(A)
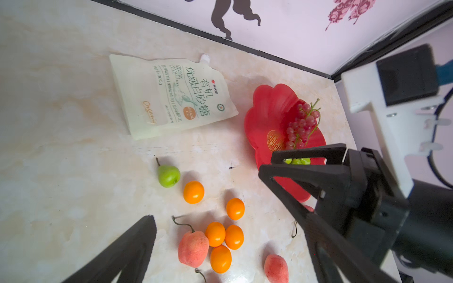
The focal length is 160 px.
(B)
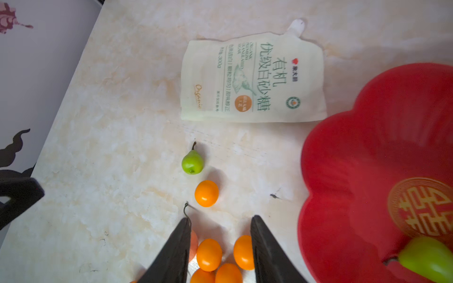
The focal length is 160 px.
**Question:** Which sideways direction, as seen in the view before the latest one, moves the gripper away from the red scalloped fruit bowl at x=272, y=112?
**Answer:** left

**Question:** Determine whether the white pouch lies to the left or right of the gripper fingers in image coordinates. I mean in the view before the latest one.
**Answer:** left

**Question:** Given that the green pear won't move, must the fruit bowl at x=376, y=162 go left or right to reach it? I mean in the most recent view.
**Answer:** left

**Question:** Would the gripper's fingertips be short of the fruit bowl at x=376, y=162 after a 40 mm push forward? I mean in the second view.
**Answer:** yes

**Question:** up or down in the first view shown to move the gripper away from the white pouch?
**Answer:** down

